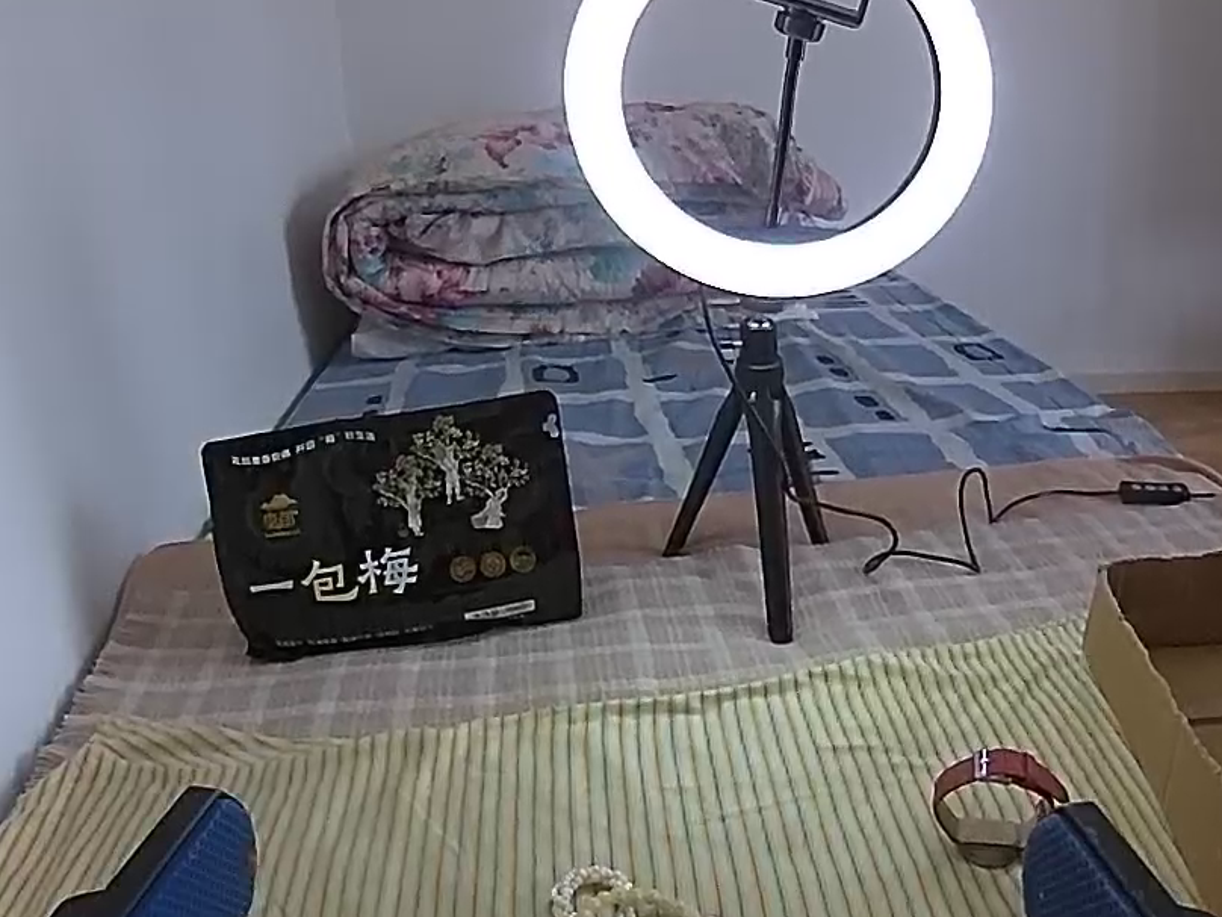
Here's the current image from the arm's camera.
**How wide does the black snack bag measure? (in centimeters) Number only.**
14.8

